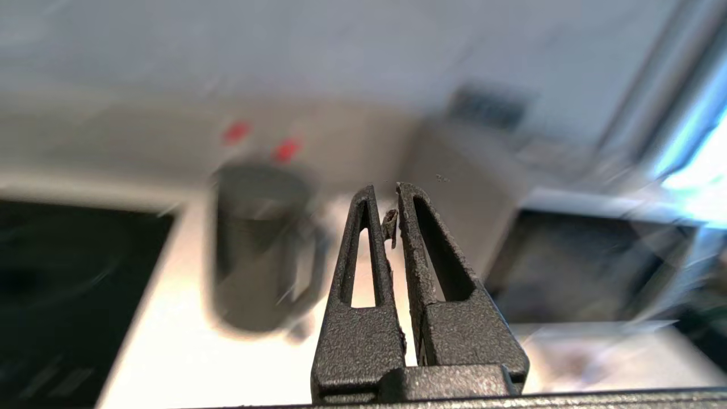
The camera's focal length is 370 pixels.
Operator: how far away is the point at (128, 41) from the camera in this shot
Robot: The camera is 0.619 m from the point at (128, 41).
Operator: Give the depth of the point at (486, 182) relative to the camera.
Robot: Somewhere near 0.531 m.
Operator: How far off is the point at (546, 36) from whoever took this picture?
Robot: 0.714 m from the camera.
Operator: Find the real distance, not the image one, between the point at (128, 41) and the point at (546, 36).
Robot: Just about 0.768 m.
